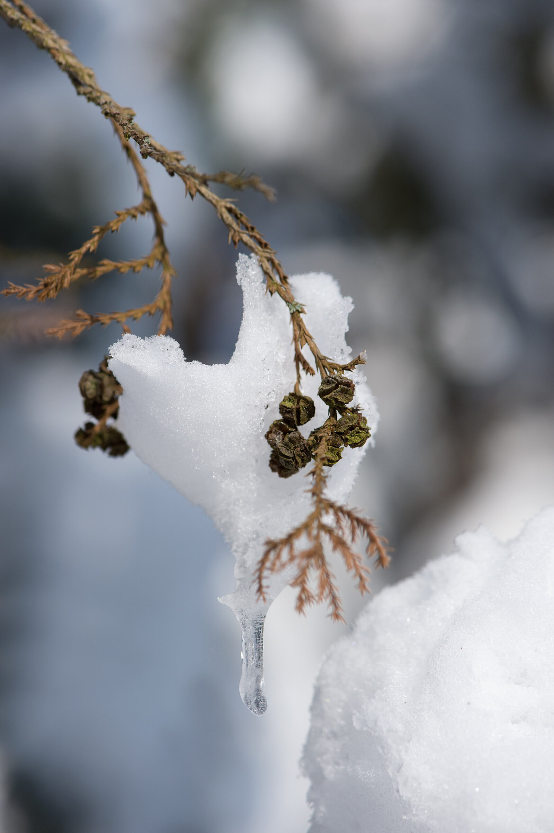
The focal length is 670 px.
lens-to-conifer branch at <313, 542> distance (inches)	6
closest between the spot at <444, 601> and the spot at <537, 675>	spot at <537, 675>
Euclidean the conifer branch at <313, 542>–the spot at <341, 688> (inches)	4
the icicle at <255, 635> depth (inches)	8
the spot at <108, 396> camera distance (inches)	8
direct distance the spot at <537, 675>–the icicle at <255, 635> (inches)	3
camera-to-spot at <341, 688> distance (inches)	9
